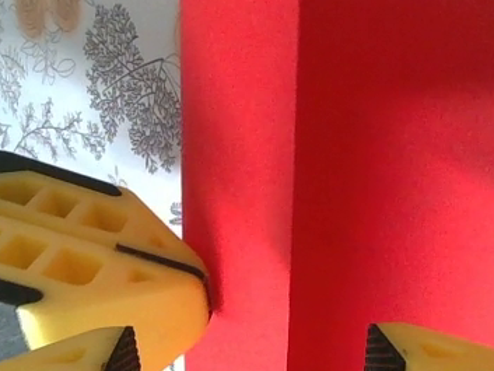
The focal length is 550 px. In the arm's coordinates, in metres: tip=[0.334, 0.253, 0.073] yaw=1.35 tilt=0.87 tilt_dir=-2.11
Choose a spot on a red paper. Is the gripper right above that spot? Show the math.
Red paper: at (483, 88)
Going straight down, the gripper lands at: (435, 252)
Gap right in the picture: about 0.009 m
Gap up in the picture: about 0.040 m
Picture right, in the arm's axes = (cos(yaw), sin(yaw)) = (cos(1.35), sin(1.35)) = (0.219, 0.976)
Picture up, in the arm's axes = (-sin(yaw), cos(yaw)) = (-0.976, 0.219)
Move = gap right * picture right + gap up * picture up = 0.009 * (0.219, 0.976) + 0.040 * (-0.976, 0.219) = (-0.037, 0.018) m
New position = tip + move = (0.334, 0.253) + (-0.037, 0.018) = (0.297, 0.271) m
Distance to move = sqrt((-0.037)^2 + 0.018^2) = 0.041 m
Lined up (within 0.02 m)? 0.041 >= 0.02, so no
